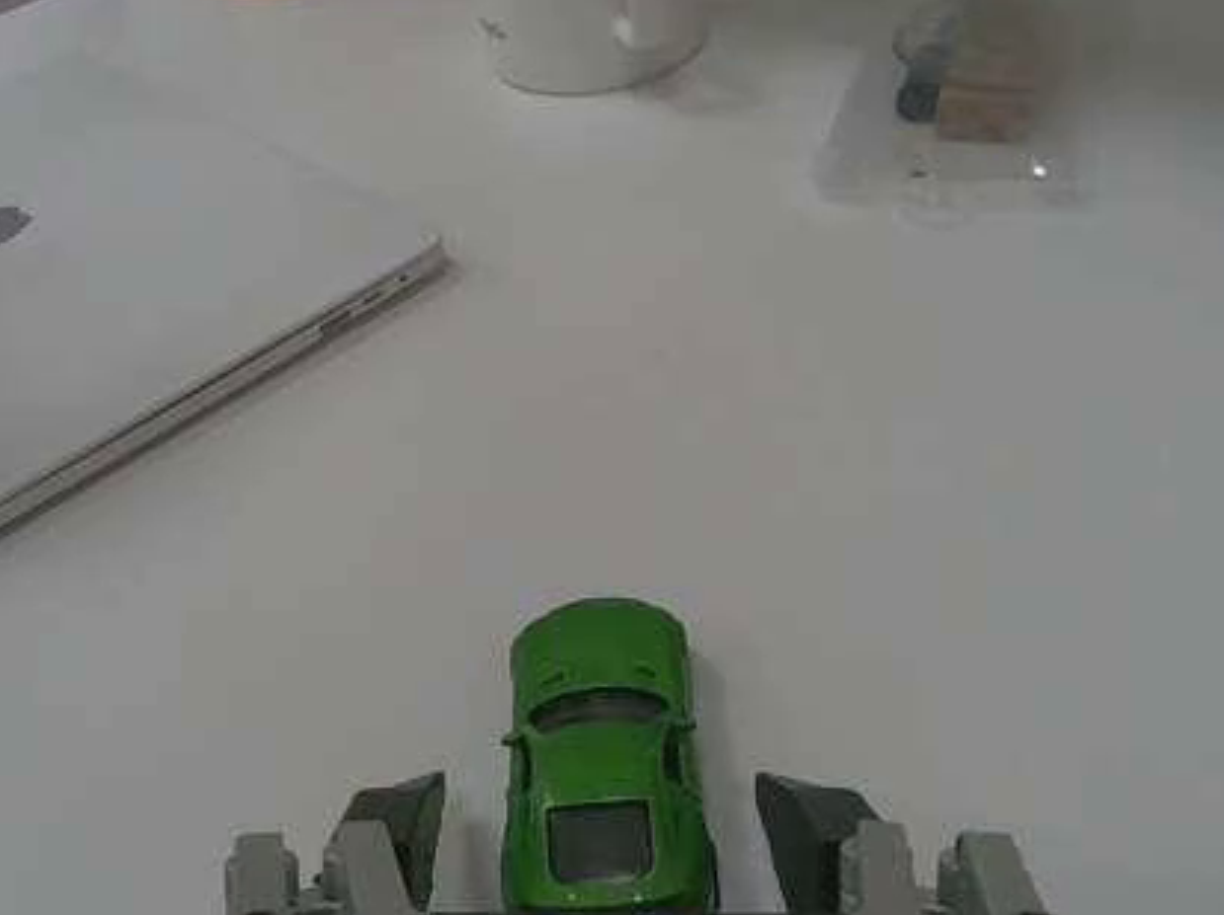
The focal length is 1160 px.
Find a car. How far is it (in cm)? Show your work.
Location: (603, 762)
Edge pixels: (511, 755), (694, 755)
Span in the image = 694 - 511 = 183 px
Physical span ≈ 3.3 cm
Distance from the camera = focal length * physical span / span in the image = 1160 * 3.3 / 183 = 20.9 cm
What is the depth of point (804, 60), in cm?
42.6
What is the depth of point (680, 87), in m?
0.427
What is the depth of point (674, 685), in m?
0.215
